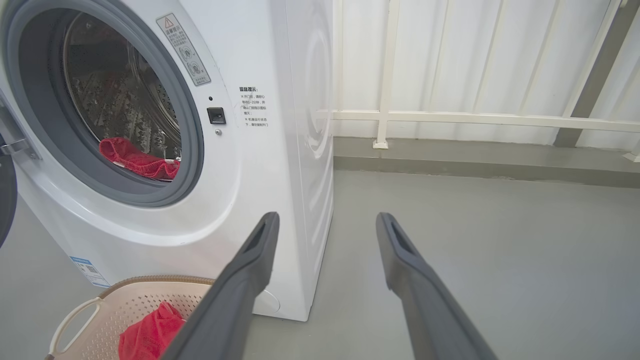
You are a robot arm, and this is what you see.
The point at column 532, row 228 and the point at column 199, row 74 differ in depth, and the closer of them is the point at column 199, row 74.
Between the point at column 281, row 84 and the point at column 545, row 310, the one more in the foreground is the point at column 281, row 84.
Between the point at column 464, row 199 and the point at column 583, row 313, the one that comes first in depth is the point at column 583, row 313.
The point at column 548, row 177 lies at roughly 35.9 inches from the camera.
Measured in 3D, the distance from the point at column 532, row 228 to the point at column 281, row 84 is 33.8 inches.
